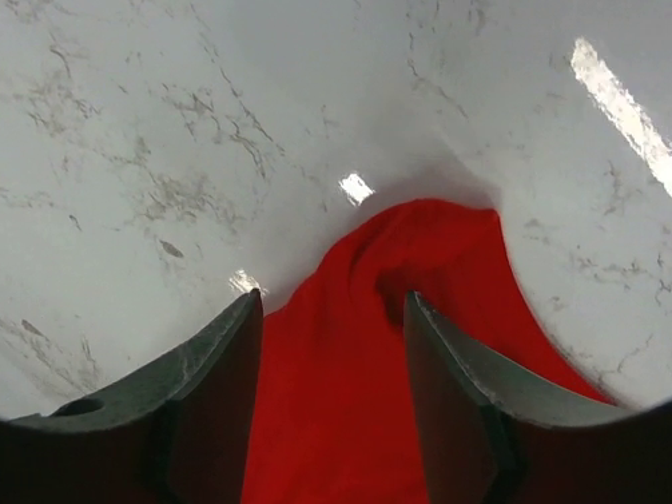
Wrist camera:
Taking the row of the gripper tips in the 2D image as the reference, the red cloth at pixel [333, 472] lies below it.
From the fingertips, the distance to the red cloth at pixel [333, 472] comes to 15.7 centimetres.
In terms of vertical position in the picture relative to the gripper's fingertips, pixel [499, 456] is further down.
